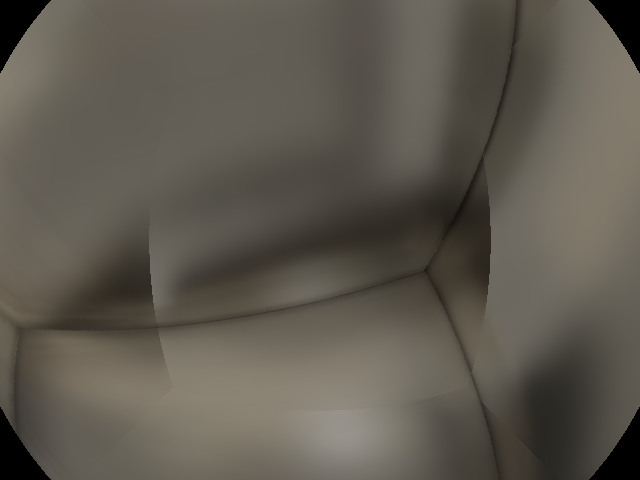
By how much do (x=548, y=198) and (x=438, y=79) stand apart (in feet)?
0.230

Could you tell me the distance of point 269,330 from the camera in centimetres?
16.3

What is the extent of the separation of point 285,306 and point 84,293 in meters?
0.182

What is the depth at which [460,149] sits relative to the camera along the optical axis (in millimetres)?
86

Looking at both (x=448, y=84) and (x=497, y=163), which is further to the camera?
(x=497, y=163)

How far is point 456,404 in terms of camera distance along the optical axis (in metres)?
0.109

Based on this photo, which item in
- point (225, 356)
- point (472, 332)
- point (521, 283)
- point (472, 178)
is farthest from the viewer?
point (225, 356)

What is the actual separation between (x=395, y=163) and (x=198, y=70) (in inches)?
3.25

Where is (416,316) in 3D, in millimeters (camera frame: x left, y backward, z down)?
(-80, -161, 63)

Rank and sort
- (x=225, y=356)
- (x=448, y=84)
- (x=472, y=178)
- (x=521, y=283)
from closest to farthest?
(x=448, y=84)
(x=521, y=283)
(x=472, y=178)
(x=225, y=356)

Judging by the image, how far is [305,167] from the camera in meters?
0.079

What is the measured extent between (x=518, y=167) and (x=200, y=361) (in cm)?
25.2

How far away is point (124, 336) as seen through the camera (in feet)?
0.501

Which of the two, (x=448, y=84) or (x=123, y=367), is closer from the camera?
(x=448, y=84)

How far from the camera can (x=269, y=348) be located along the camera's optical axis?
15.4 centimetres

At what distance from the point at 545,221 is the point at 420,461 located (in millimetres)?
174

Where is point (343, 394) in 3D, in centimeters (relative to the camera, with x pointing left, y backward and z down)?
(-1.7, -12.9, 11.1)

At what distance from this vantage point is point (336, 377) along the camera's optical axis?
137mm

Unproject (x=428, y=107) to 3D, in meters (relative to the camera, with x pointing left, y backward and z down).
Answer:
(-0.043, -0.067, -0.052)

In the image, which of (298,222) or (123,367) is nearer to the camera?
(298,222)

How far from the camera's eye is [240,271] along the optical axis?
0.121 meters

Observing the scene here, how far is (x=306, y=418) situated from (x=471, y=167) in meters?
0.194

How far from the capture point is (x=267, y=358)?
0.149m
